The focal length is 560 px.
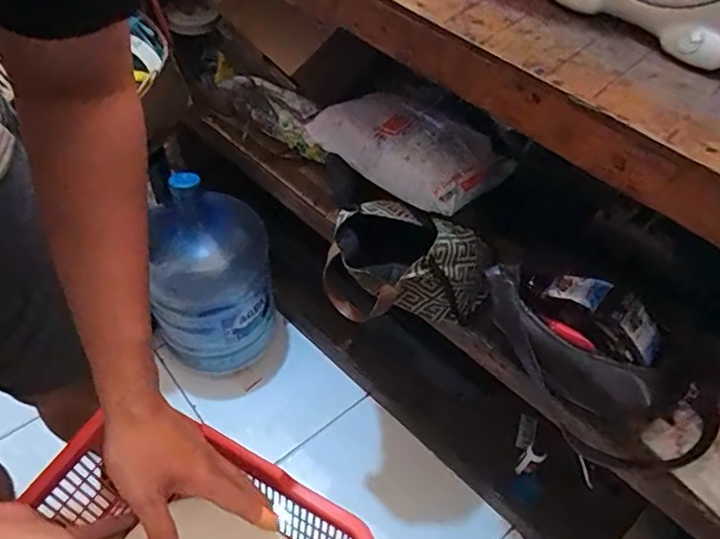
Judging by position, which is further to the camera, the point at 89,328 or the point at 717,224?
the point at 717,224

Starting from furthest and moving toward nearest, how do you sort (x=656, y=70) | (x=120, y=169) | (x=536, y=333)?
(x=536, y=333), (x=656, y=70), (x=120, y=169)

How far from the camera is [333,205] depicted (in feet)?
3.170

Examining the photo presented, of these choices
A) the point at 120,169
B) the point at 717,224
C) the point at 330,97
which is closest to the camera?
the point at 120,169

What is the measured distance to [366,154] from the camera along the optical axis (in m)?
0.897

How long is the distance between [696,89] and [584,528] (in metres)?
0.815

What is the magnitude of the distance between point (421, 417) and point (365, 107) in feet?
2.220

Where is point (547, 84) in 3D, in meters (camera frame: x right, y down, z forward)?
(0.177, -0.175, 0.526)

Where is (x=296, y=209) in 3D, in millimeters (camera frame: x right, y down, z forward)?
(-119, -111, 1033)

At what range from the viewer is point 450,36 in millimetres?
577

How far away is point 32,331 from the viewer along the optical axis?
27.33 inches

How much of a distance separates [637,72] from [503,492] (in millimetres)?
869

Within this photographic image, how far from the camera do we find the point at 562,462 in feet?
3.597

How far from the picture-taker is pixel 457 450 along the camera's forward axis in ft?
3.847

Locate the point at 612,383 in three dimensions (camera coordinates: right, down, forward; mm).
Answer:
(304, 138, 673)

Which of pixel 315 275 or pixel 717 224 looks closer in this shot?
pixel 717 224

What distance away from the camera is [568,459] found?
3.570 ft

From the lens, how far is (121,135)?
0.383 metres

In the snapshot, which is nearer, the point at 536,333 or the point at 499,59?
the point at 499,59

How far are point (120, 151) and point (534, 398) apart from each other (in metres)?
0.666

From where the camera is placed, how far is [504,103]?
56.2cm

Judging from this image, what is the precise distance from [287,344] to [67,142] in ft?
3.326

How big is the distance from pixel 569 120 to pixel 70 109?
0.418m
